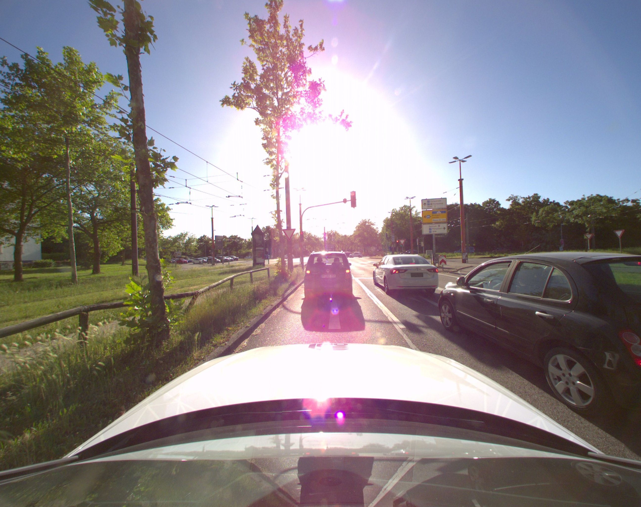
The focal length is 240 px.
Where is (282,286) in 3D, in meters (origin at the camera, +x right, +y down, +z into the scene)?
(-1.77, 1.40, 10.05)

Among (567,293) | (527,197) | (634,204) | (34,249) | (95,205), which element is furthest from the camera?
(527,197)

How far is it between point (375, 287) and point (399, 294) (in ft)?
6.55

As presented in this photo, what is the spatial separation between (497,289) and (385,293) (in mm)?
5663

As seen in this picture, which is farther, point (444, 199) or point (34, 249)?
point (34, 249)

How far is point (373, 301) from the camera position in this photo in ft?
24.7

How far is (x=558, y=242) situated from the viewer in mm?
55395

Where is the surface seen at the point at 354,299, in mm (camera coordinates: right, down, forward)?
(970, 1551, 7904)

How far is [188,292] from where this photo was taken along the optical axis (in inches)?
212

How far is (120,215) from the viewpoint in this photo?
26.2m

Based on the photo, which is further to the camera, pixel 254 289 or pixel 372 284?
pixel 372 284

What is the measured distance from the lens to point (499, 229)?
197 ft

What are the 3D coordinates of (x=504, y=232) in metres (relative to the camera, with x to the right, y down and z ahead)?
(46.68, -5.10, 62.54)

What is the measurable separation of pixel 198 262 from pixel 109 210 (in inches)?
1586

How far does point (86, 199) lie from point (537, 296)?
110ft

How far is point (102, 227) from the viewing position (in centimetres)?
2918

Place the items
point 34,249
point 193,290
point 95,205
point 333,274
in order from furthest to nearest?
point 34,249
point 95,205
point 333,274
point 193,290

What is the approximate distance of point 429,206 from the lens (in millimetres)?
22144

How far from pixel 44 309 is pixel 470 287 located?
36.0 feet

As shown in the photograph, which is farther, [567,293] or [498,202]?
[498,202]

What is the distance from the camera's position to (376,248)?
7460cm

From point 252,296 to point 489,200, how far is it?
7901 centimetres

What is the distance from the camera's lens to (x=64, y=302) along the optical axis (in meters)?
7.57
